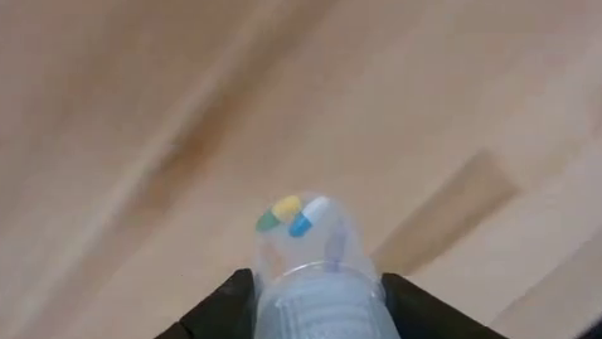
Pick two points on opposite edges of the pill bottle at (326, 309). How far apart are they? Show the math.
Physical span ≈ 3.2 cm
Endpoints: (254, 336), (382, 290)
Span in the image = √((382 − 254)² + (336 − 290)²) = 136 px
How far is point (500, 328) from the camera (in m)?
0.22
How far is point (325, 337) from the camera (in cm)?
8.4
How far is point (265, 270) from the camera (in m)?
0.11
